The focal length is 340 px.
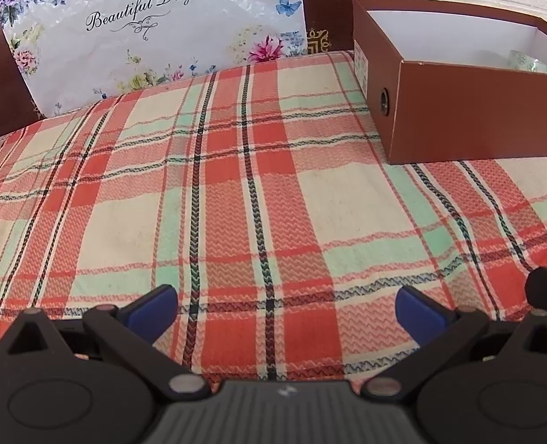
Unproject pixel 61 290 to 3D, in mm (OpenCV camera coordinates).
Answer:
(-165, 54, 220)

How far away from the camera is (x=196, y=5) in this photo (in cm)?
37.0

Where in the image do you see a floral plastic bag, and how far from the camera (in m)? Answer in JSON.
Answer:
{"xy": [150, 25], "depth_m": 0.378}

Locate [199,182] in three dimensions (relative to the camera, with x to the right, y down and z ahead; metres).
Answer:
(-0.063, -0.033, 0.277)

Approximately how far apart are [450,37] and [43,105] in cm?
59.8

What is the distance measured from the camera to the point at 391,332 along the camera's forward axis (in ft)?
0.58

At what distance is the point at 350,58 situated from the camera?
1.311 ft

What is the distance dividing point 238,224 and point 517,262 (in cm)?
20.4

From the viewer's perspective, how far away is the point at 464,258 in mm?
198

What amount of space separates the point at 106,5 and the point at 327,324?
459 mm

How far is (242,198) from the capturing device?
25.8 cm

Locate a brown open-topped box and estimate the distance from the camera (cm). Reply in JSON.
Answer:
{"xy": [491, 115], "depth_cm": 21.9}

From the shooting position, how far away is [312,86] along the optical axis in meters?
0.36

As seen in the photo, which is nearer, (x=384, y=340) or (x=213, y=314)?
(x=384, y=340)

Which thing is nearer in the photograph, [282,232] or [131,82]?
[282,232]

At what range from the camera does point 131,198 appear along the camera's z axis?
27.5 centimetres

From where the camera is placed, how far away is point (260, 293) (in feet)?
0.67

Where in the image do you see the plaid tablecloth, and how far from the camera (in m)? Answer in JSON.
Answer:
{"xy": [249, 200], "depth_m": 0.257}

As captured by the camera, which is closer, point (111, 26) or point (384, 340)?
point (384, 340)

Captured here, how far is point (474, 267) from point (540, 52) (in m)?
0.35
